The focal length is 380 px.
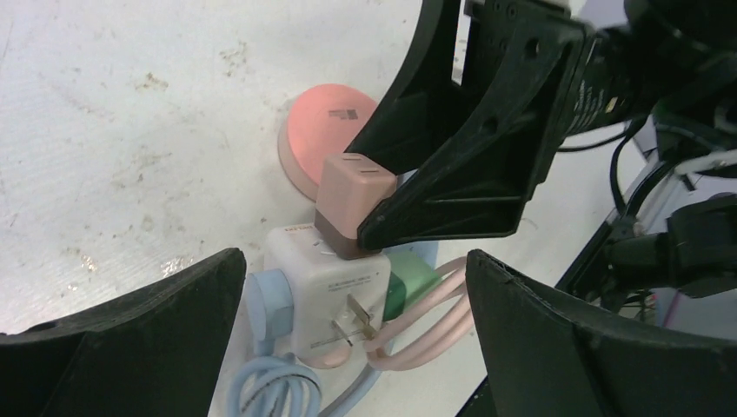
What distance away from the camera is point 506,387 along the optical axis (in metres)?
0.10

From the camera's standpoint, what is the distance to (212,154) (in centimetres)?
27.8

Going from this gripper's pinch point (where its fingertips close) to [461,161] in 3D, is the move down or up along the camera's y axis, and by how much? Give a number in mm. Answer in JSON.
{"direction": "up", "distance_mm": 39}

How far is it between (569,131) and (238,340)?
23.7cm

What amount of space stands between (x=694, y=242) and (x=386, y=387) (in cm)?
33.1

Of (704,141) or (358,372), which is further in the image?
(358,372)

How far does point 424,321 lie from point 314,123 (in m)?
0.19

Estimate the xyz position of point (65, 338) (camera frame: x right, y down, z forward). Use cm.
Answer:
(-5.2, 2.2, 6.5)

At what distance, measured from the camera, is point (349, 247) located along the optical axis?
18.8 cm

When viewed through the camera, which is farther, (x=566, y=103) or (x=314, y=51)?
(x=314, y=51)

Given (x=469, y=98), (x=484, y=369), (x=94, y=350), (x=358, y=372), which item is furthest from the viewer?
(x=484, y=369)

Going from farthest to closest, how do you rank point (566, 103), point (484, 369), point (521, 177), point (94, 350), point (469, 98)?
point (484, 369) > point (469, 98) > point (521, 177) > point (566, 103) > point (94, 350)

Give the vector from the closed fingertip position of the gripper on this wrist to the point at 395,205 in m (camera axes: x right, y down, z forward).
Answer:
(0.019, -0.020, 0.026)

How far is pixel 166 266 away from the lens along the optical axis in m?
0.24

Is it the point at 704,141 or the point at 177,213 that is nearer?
the point at 704,141

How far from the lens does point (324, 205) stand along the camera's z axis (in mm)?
198

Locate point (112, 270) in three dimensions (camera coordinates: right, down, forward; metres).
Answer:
(-0.157, 0.035, 0.230)

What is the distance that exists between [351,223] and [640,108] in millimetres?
172

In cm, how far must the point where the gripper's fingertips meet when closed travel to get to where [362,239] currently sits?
3.3

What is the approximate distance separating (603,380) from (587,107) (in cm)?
16.4

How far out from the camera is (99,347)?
71 mm

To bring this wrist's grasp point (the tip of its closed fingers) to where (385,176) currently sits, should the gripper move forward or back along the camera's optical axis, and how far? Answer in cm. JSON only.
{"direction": "forward", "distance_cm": 3.5}

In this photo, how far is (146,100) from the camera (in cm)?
26.6

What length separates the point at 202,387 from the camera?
0.372 ft

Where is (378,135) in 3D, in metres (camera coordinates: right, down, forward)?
(0.007, -0.044, 0.212)

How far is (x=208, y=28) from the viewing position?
11.94 inches

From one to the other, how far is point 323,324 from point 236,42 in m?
0.25
